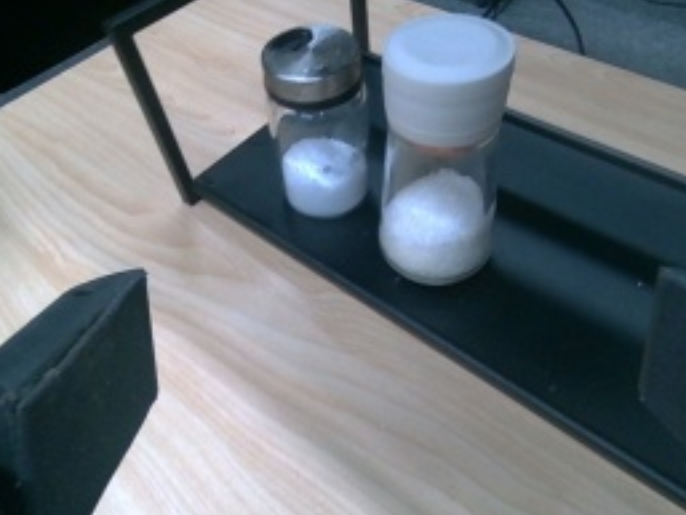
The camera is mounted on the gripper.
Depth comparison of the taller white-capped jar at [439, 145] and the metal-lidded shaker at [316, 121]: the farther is the metal-lidded shaker.
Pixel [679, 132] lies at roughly 16 inches from the camera.
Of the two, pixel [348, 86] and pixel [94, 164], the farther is pixel [94, 164].
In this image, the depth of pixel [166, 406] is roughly 12 inches.
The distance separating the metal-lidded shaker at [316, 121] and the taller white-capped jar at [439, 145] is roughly 3 inches.
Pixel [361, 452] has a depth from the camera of 11 inches.
